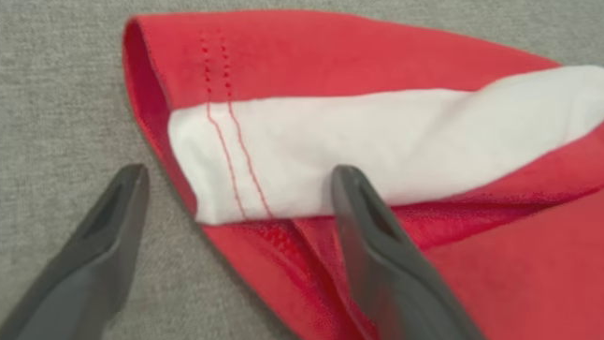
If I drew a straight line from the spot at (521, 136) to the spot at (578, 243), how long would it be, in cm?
3.0 cm.
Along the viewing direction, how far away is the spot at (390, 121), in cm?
11.4 cm.
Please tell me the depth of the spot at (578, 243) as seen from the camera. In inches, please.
4.1 in.
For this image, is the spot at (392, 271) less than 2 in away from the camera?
Nope.
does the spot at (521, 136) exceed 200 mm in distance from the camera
Nope.
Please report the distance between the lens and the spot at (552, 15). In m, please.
0.207 m.
